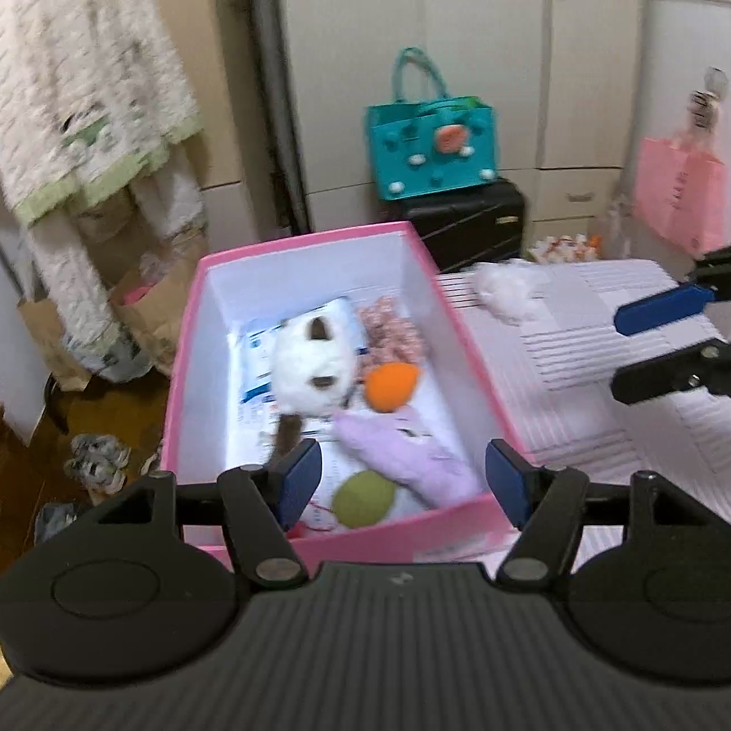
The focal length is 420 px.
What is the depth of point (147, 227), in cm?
104.7
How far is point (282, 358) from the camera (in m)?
0.307
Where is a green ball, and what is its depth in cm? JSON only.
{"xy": [363, 498], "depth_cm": 27.3}
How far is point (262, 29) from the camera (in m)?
0.880
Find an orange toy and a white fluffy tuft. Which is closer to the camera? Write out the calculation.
Orange toy: pixel (391, 385), depth: about 34.4 cm
White fluffy tuft: pixel (504, 291), depth: about 43.4 cm
Comparison: 34.4 < 43.4
Closer to the camera: orange toy
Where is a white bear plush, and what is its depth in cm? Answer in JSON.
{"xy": [310, 362], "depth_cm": 30.2}
